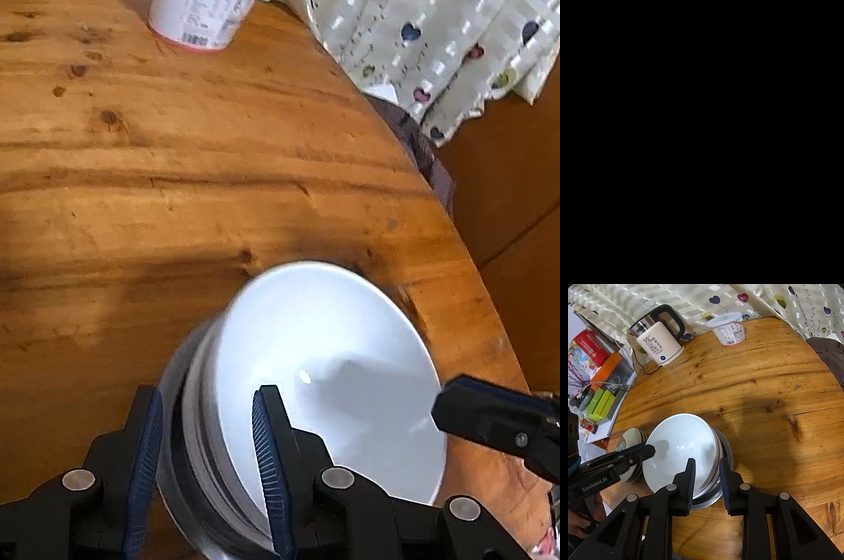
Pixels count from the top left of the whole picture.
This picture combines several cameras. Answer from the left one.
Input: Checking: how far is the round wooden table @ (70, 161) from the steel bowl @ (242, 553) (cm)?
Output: approximately 23.3 cm
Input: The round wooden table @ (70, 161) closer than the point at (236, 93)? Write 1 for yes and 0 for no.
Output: 1
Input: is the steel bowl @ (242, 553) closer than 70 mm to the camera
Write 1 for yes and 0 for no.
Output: 0
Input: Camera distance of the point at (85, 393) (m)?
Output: approximately 0.172 m
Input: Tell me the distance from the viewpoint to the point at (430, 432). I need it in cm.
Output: approximately 16.3 cm
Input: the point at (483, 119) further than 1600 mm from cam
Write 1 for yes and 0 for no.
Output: 0
